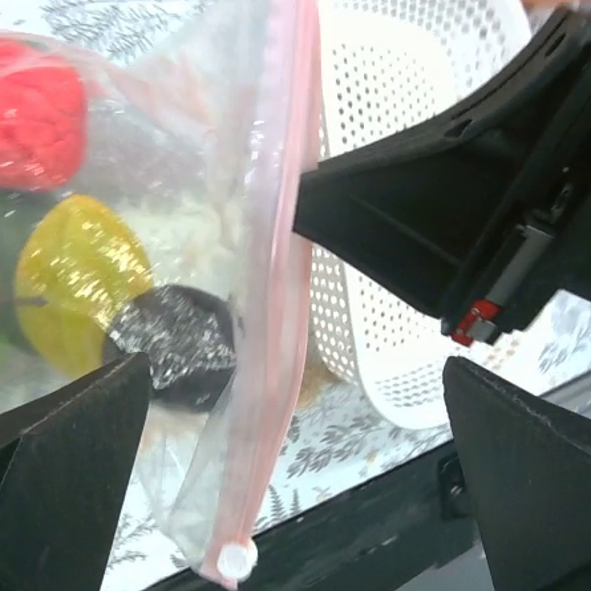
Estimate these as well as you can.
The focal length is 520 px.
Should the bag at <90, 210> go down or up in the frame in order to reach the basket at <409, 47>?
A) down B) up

B

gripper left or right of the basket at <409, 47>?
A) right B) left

B

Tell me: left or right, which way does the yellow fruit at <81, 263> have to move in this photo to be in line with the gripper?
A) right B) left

A

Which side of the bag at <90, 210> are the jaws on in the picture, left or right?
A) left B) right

B

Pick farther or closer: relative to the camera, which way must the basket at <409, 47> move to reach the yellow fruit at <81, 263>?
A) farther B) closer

B

